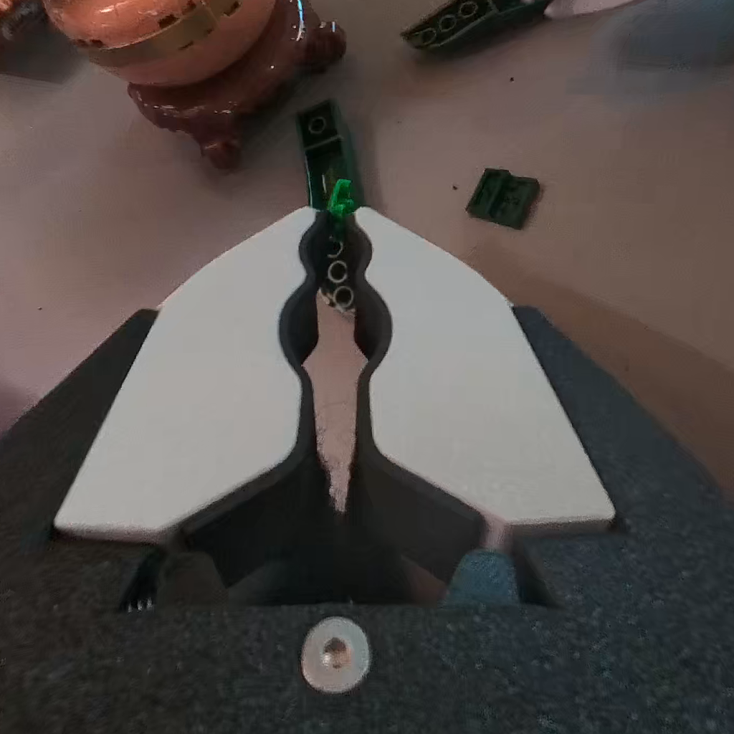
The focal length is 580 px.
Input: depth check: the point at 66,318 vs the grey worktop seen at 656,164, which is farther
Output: The point at 66,318.
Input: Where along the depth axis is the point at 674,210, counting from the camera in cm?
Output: 15.7 cm.
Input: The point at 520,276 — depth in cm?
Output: 16.5 cm.
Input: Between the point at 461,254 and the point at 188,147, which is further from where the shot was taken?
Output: The point at 188,147.
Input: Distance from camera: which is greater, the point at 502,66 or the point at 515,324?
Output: The point at 502,66.
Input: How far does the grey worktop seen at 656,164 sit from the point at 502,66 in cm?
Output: 6.3 cm.
